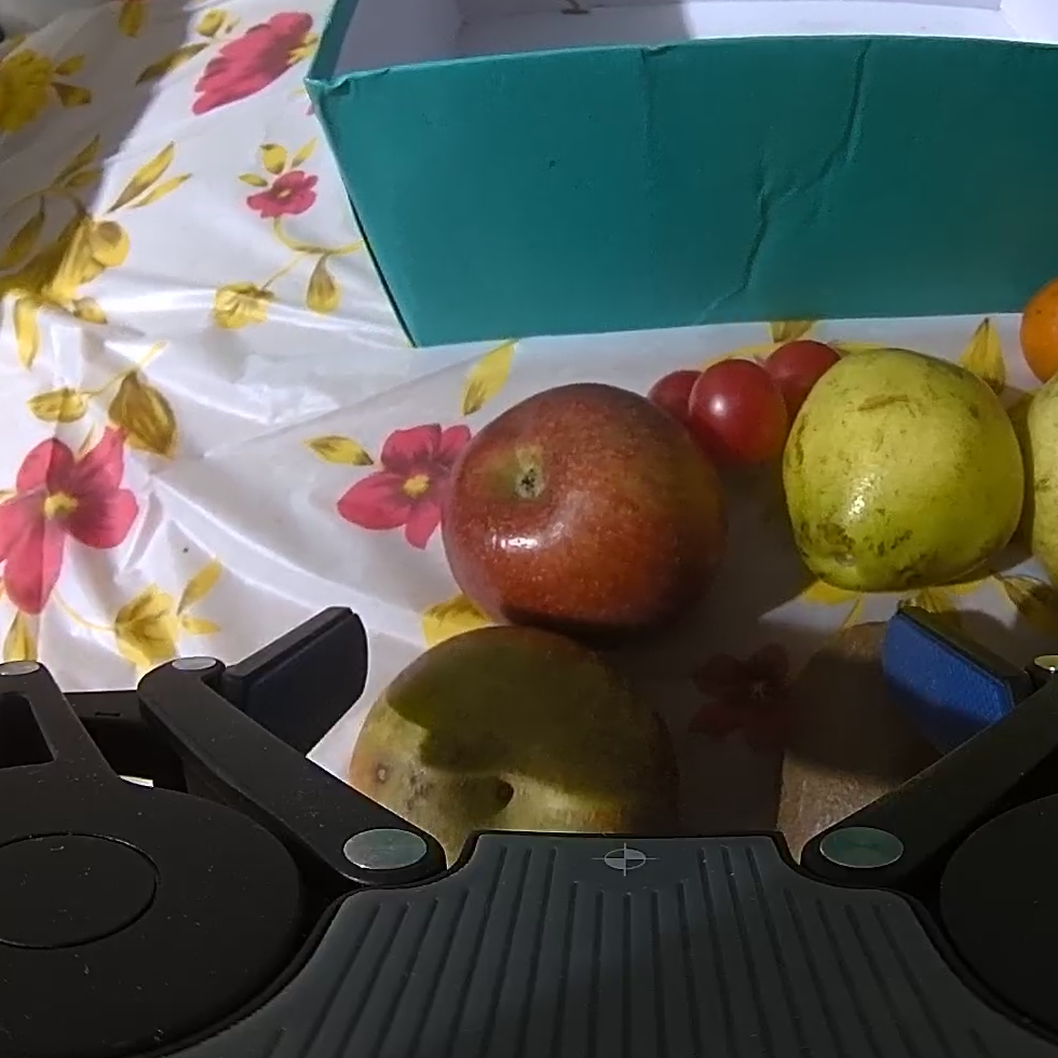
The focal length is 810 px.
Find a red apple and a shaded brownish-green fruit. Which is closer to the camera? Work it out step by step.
Red apple: at (583, 512), depth ≈ 16.5 cm
Shaded brownish-green fruit: at (513, 733), depth ≈ 14.0 cm
Depths: 14.0 < 16.5
Closer to the camera: shaded brownish-green fruit
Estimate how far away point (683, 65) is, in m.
0.161
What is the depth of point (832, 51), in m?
0.159
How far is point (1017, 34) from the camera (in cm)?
33.8
